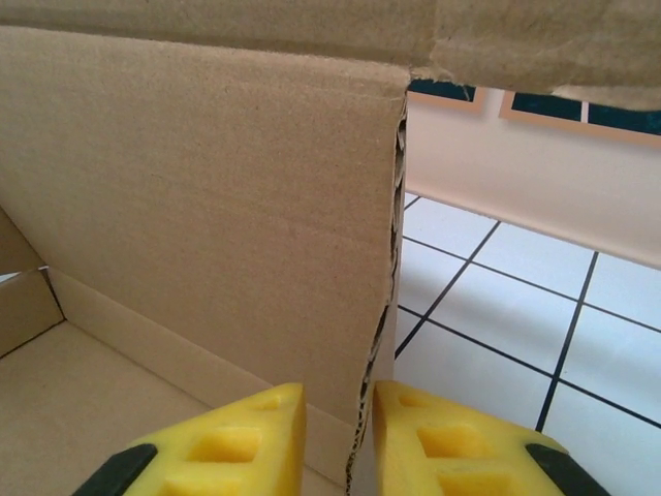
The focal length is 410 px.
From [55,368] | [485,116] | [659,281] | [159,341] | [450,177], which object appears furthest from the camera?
[450,177]

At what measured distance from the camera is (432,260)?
395 mm

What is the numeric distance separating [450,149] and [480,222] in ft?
0.34

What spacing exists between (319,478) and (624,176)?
406mm

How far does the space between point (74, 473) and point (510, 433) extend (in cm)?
24.6

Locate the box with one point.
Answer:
[208,207]

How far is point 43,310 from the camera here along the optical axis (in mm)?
295

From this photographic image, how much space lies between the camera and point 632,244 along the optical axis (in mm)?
425

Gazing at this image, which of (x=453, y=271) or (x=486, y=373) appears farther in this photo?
(x=453, y=271)

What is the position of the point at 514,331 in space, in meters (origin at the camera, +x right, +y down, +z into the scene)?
(0.145, 0.062, 0.318)

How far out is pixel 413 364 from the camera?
0.951ft

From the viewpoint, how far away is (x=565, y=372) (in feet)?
0.94

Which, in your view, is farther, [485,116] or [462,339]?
[485,116]

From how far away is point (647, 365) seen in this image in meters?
0.29

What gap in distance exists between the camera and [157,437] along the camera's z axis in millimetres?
66

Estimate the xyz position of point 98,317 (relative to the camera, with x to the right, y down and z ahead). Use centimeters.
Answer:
(-15.5, 4.4, 27.1)

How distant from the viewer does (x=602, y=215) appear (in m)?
0.43

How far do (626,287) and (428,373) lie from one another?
0.729 ft
